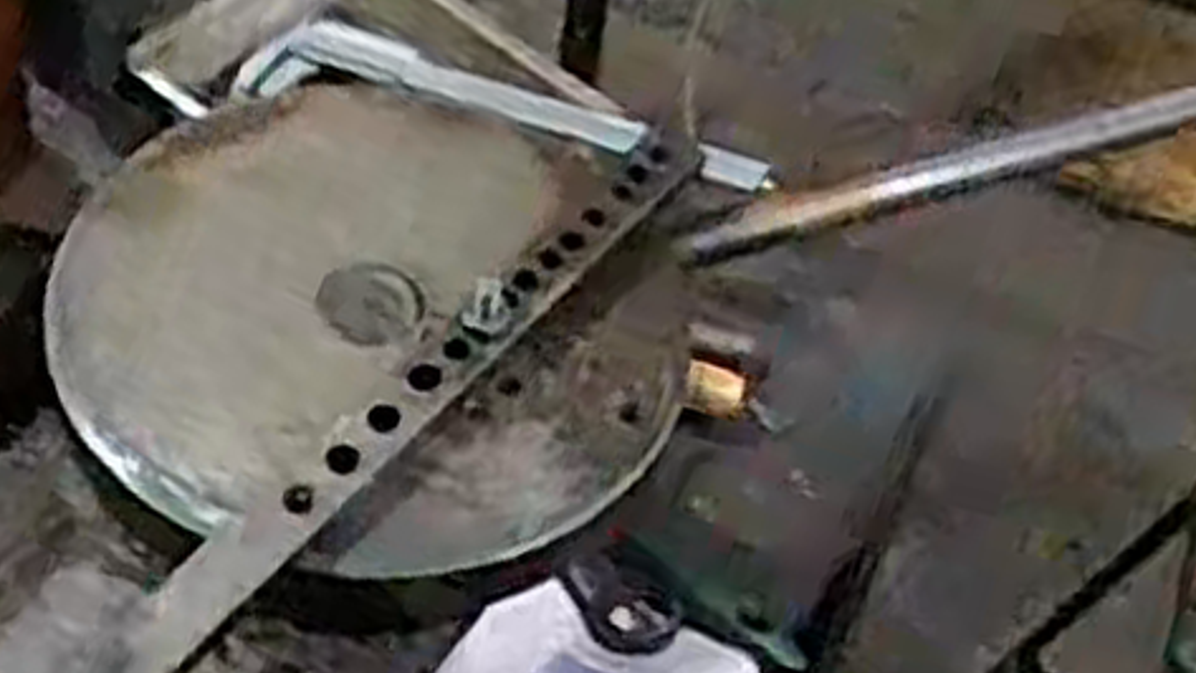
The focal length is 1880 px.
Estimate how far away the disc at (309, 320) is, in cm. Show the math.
Endpoints: (41, 332), (684, 332)
Real size: about 19.2 cm
Apparent size = 684 - 41 = 643 px
Depth = focal length * real size / apparent size = 1880 * 19.2 / 643 = 56.1 cm
